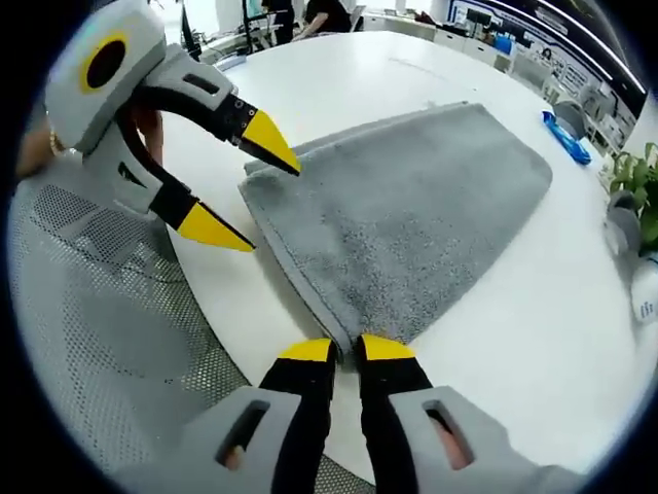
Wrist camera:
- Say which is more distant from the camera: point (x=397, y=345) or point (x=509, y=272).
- Point (x=509, y=272).
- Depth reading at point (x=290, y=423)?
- It's 0.043 meters away.
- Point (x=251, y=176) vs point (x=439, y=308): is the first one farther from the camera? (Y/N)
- Y
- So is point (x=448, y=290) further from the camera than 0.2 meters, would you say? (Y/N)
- N
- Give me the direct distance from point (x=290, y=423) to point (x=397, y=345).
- Just about 0.065 meters.
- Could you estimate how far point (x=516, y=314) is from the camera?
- The depth is 0.127 meters.
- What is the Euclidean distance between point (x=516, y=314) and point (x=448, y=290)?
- They're about 0.075 meters apart.
